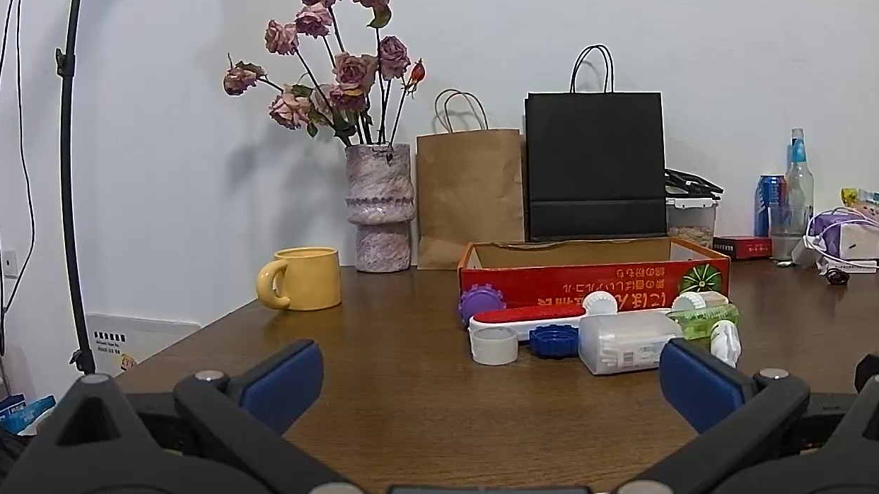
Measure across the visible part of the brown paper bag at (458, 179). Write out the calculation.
True span ≈ 20.9 cm
Edges: (417, 180), (522, 178)
Apparent span = sqrt((522 - 417)^2 + (180 - 178)^2) = 105 px
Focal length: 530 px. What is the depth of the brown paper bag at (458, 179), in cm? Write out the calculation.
Distance from the camera = focal length * true span / apparent span = 530 * 20.9 / 105 = 105.5 cm
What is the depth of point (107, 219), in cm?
110.7
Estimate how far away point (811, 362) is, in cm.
42.0
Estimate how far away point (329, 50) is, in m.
1.04
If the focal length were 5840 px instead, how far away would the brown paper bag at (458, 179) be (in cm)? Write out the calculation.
Distance from the camera = focal length * true span / apparent span = 5840 * 20.9 / 105 = 1162.4 cm
